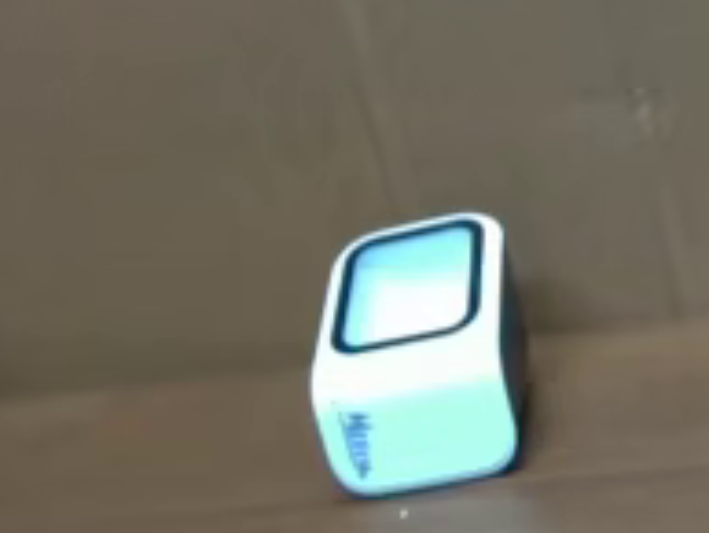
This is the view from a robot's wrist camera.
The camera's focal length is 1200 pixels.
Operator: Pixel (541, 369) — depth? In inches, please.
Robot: 24.6 in
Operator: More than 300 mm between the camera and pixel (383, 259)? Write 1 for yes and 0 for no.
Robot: 1
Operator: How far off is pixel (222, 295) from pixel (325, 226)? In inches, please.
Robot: 3.7 in
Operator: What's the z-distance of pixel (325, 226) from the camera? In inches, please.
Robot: 28.0 in
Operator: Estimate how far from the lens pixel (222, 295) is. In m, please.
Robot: 0.766 m
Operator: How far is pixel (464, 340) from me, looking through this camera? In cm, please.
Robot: 52.7 cm
